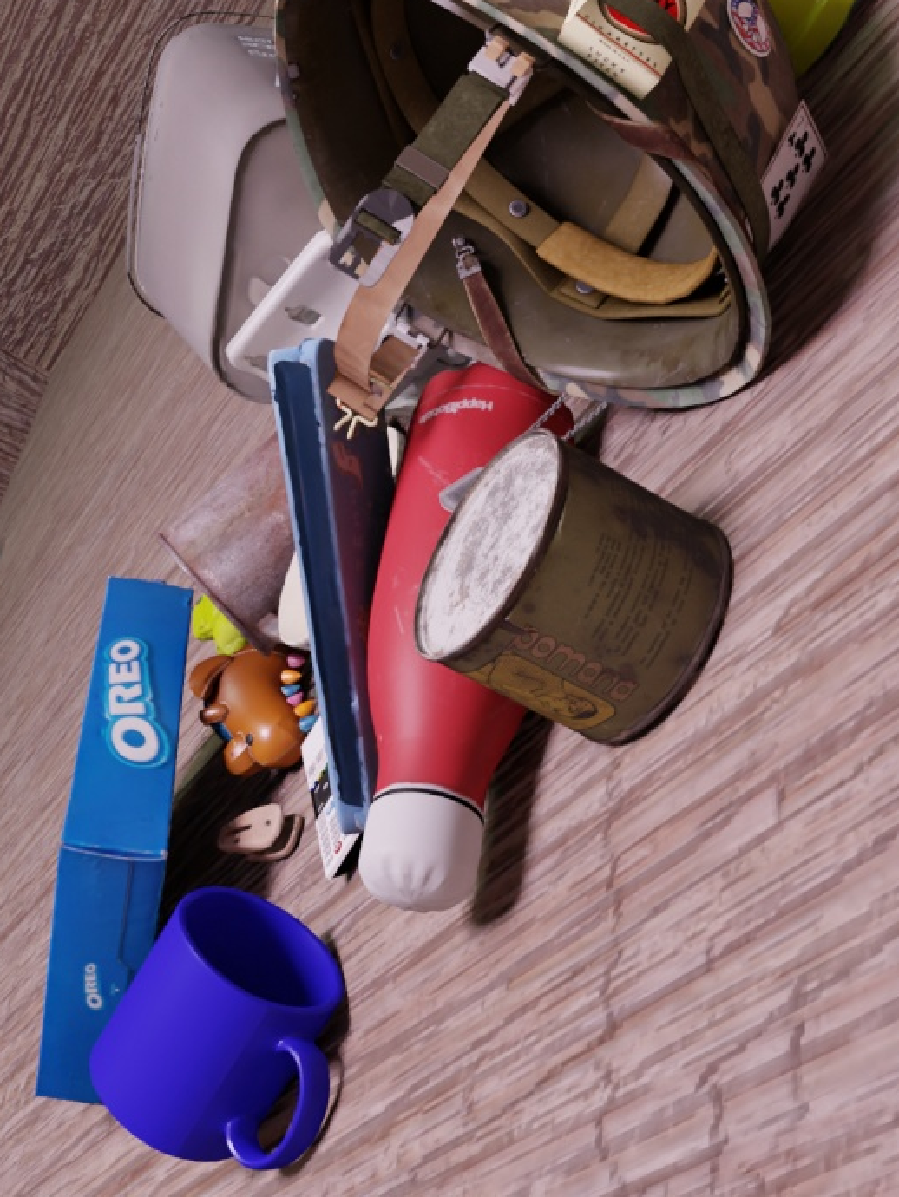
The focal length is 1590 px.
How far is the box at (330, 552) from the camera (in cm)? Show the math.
Edges: (296, 348), (361, 824)
Real span across the view ≈ 20.2 cm
Span in the image = √((361 − 296)² + (824 − 348)²) = 480 px
Distance from the camera = focal length × real span / span in the image = 1590 × 20.2 / 480 = 66.9 cm
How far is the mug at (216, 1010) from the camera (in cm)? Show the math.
Edges: (216, 886), (216, 1161)
Real span across the view ≈ 11.7 cm
Span in the image = 1161 − 886 = 275 px
Distance from the camera = focal length × real span / span in the image = 1590 × 11.7 / 275 = 67.6 cm
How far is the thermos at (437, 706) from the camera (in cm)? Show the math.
Edges: (493, 367), (403, 911)
Real span across the view ≈ 22.2 cm
Span in the image = √((493 − 403)² + (911 − 367)²) = 551 px
Distance from the camera = focal length × real span / span in the image = 1590 × 22.2 / 551 = 64.1 cm
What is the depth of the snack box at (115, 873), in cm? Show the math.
Edges: (148, 580), (81, 1101)
Real span across the view ≈ 30.1 cm
Span in the image = √((148 − 81)² + (1101 − 580)²) = 525 px
Distance from the camera = focal length × real span / span in the image = 1590 × 30.1 / 525 = 91.2 cm
